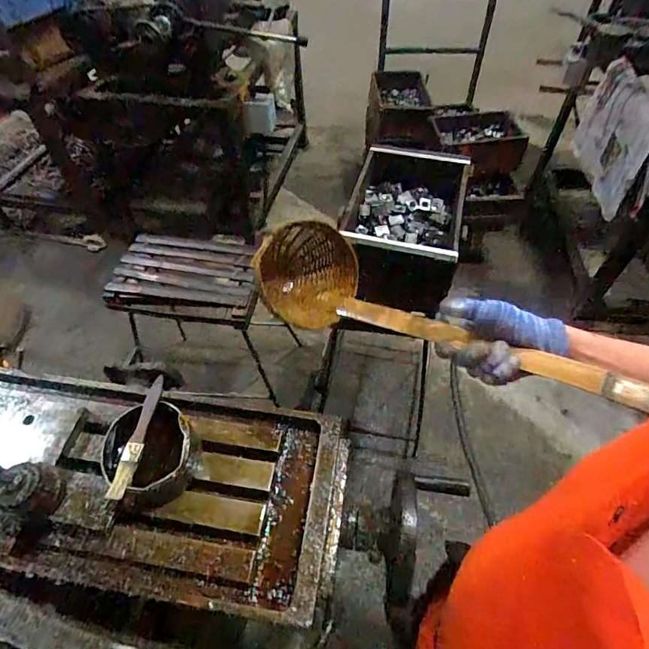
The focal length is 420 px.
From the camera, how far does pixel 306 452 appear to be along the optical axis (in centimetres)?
57.8

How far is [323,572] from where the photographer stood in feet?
1.55

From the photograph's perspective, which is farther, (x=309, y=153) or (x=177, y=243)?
(x=309, y=153)

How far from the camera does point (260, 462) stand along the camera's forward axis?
0.55 metres

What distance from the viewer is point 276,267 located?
597 millimetres

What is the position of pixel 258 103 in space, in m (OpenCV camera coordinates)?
(-0.267, -0.890, 1.693)

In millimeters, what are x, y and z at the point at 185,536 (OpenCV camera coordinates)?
(-164, 250, 497)

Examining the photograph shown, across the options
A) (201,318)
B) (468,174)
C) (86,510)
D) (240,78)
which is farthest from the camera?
(240,78)

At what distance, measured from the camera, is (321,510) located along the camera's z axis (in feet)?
1.67

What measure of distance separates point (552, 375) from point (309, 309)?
0.30 metres

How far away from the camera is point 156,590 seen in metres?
0.46

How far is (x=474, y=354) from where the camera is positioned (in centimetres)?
43.4

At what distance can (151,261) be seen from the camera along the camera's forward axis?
3.855 feet

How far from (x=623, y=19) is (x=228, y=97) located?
4.805ft

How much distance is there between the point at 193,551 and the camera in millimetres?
489

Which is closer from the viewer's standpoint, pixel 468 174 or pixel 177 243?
pixel 468 174

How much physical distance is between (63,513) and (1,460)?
5.32 inches

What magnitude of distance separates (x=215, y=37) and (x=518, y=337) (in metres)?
1.58

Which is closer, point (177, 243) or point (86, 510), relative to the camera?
point (86, 510)

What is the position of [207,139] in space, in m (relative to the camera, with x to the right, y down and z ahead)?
(-0.509, -0.812, 1.835)

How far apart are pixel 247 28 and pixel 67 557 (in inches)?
62.41

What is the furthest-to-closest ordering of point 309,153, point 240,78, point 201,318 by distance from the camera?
point 309,153 → point 240,78 → point 201,318

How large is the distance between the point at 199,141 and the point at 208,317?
3.474 feet
